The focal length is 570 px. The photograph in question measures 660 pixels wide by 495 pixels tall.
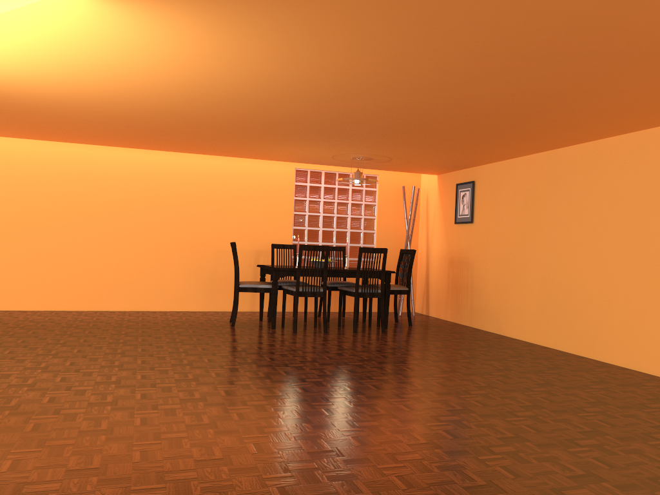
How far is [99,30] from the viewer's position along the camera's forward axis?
8.41ft

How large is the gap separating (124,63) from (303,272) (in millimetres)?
2615

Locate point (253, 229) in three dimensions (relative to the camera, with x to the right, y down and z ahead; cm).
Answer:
(-89, -21, 667)

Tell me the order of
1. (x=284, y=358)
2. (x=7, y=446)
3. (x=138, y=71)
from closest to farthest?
(x=7, y=446) → (x=138, y=71) → (x=284, y=358)

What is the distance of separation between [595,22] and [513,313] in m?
3.57

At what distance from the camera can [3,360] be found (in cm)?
355

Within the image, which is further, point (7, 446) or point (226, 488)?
point (7, 446)

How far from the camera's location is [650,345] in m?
3.96

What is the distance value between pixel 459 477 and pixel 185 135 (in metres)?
3.91

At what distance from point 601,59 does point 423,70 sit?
0.84 m

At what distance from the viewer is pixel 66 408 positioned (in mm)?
2615

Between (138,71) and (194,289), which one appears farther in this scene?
(194,289)

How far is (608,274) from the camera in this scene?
14.2 feet

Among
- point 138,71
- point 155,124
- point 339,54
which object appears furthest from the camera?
point 155,124

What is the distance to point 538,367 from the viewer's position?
4.02 metres

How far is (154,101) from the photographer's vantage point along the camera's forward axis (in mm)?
3831

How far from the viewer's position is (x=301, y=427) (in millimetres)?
2482

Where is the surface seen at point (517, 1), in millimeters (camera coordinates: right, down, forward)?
(689, -902, 2097)

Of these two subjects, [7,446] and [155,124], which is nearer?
[7,446]

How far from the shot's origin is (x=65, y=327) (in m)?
4.96

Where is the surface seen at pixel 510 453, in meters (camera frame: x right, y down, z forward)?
(0.72, 0.81, 2.26)

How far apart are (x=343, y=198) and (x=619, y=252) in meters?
3.47

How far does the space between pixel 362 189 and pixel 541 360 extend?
3419mm
